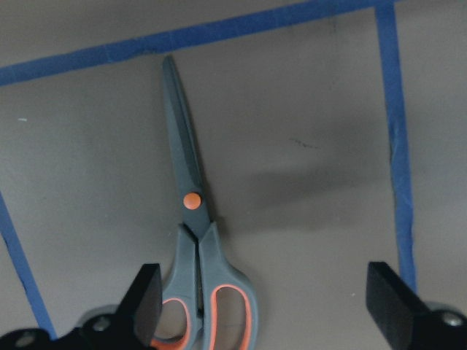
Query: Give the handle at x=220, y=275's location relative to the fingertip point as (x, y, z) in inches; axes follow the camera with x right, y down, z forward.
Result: (-0.9, 0.1, 1.6)
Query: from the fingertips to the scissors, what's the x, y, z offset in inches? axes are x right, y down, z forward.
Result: (-1.3, -0.4, 1.6)
